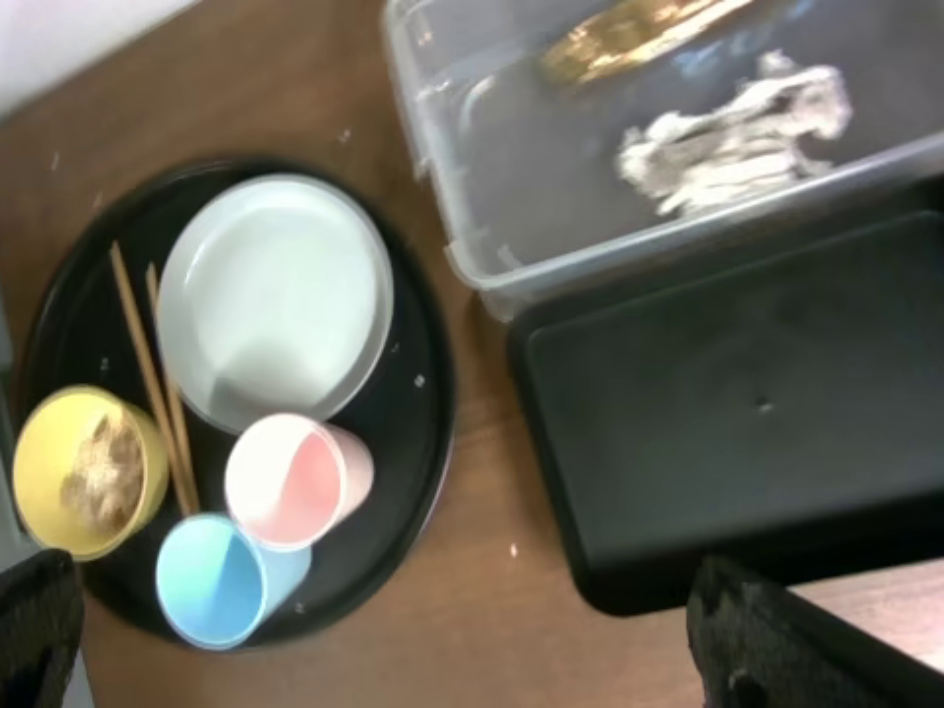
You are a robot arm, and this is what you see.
Lining my fingers up with the large round black tray @ (398,413) takes a sideways move of 0.9 cm right.
Lining my fingers up with the pink cup takes a sideways move of 5.3 cm left.
Depth-wise, along the approach, the pink cup lies in front of the fingers by 27.2 cm.
The distance from the fingertips to the shallow black rectangular tray @ (769,392) is 36.3 cm.
The forward distance from the fingertips along the gripper's axis to the large round black tray @ (398,413) is 31.3 cm.
